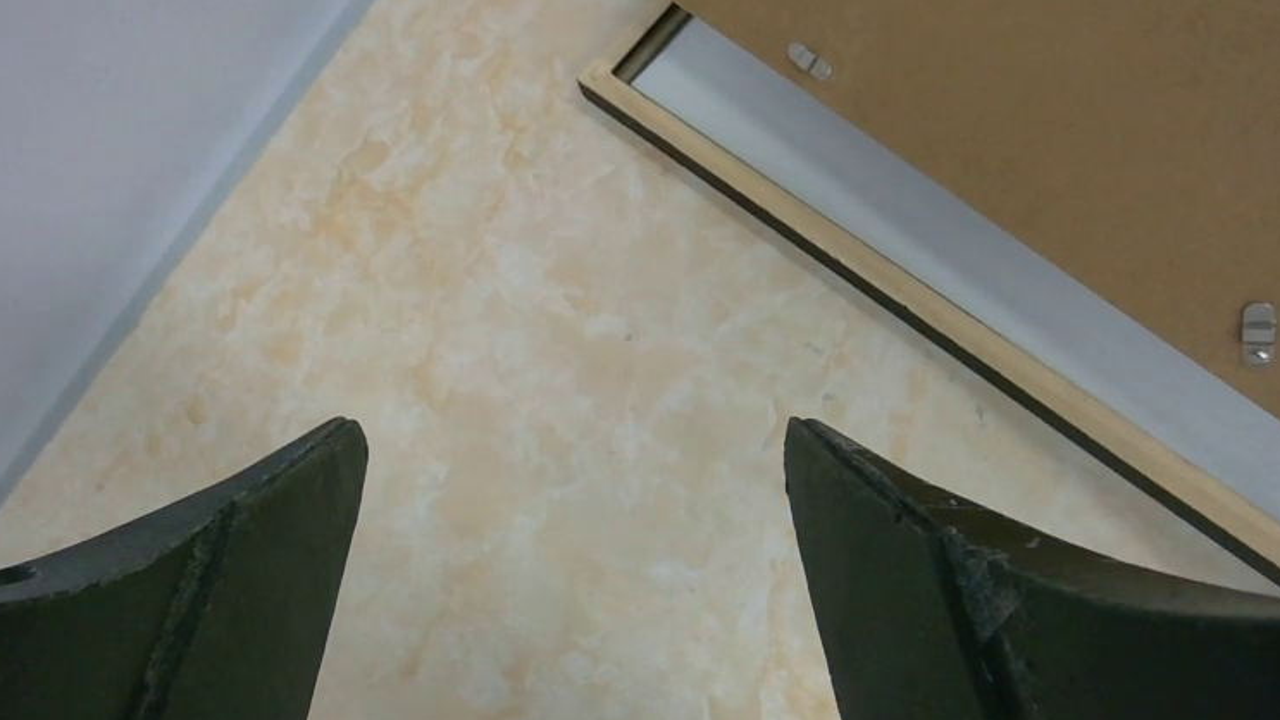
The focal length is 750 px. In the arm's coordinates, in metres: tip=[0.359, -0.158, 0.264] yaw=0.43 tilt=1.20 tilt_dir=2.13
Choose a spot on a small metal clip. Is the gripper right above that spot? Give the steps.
Small metal clip: pixel (1256, 322)
Going straight down, the gripper lands at: (727, 523)
Error right in the image ~ 0.191 m
Error up in the image ~ 0.056 m
Image right, in the arm's axes = (cos(yaw), sin(yaw)) = (cos(0.43), sin(0.43)) = (0.909, 0.417)
Image up, in the arm's axes = (-sin(yaw), cos(yaw)) = (-0.417, 0.909)
Move = error right * image right + error up * image up = 0.191 * (0.909, 0.417) + 0.056 * (-0.417, 0.909) = (0.150, 0.131) m
Goal = tip + move = (0.359, -0.158) + (0.150, 0.131) = (0.509, -0.027) m
Distance to move = sqrt(0.150**2 + 0.131**2) = 0.199 m
Lined up (within 0.02 m)? 0.199 >= 0.02, so no
